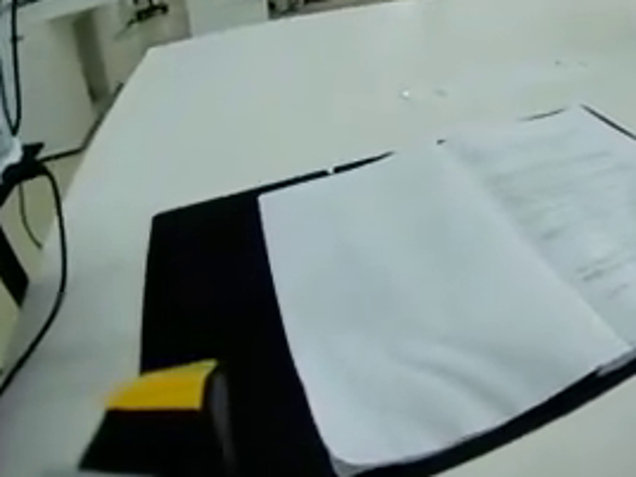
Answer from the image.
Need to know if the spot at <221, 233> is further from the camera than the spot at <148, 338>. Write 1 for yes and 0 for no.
1
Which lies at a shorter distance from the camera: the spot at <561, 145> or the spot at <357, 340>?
Of the spot at <561, 145> and the spot at <357, 340>, the camera is closer to the spot at <357, 340>.
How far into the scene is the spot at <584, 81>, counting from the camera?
The image puts the spot at <584, 81> at a depth of 0.561 meters.
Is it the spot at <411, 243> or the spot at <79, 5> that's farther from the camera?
Between the spot at <411, 243> and the spot at <79, 5>, the more distant from the lens is the spot at <79, 5>.
